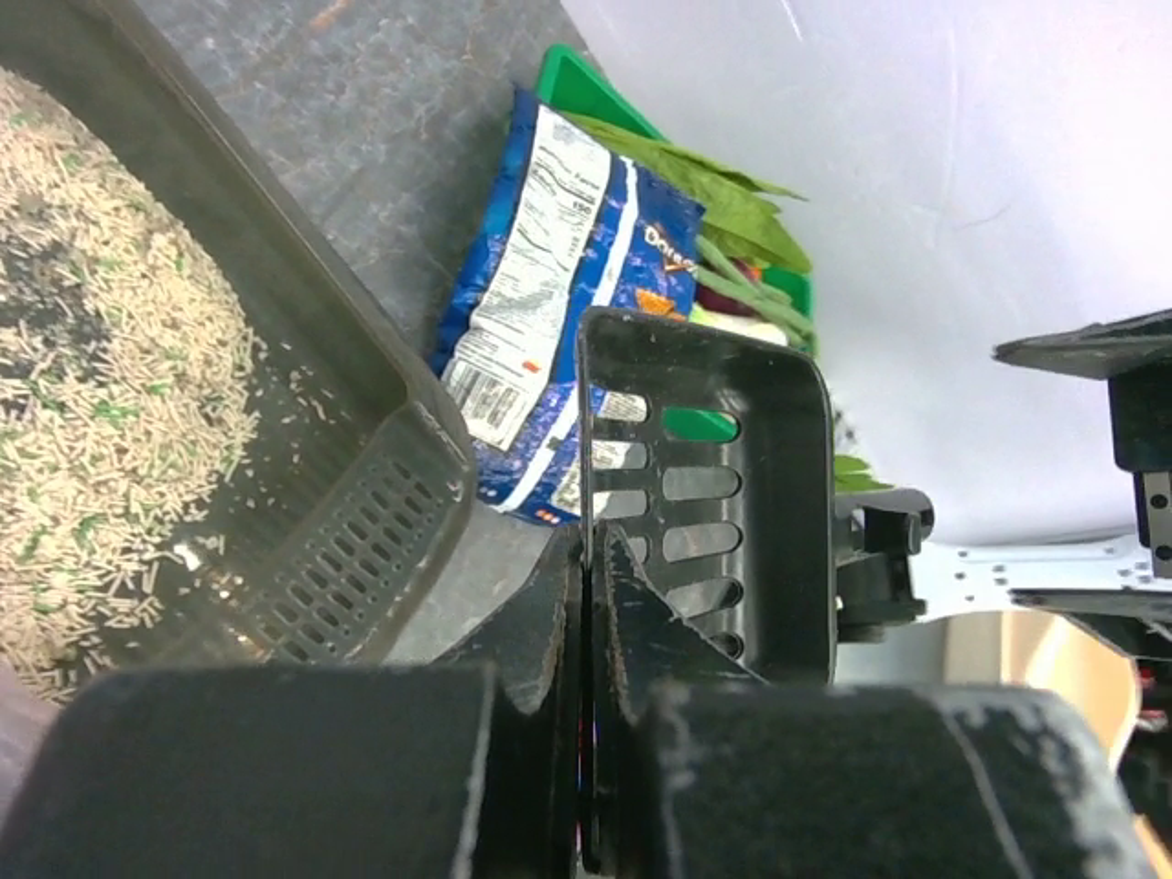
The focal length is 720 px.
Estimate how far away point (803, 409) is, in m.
0.20
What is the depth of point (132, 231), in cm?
36.6
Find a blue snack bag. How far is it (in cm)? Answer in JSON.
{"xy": [552, 275], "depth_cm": 47.4}
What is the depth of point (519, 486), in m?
0.47
